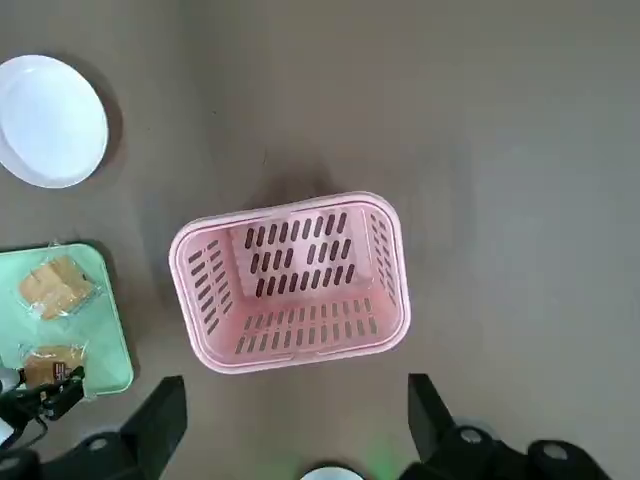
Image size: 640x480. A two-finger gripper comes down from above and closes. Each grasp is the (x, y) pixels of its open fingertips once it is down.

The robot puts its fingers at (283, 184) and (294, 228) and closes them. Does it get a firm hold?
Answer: Yes

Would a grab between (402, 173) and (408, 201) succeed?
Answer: No

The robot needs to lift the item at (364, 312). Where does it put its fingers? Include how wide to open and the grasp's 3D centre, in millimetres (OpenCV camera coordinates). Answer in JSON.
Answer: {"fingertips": [[276, 194], [282, 222]], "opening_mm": 35, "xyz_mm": [-51, -40, 473]}

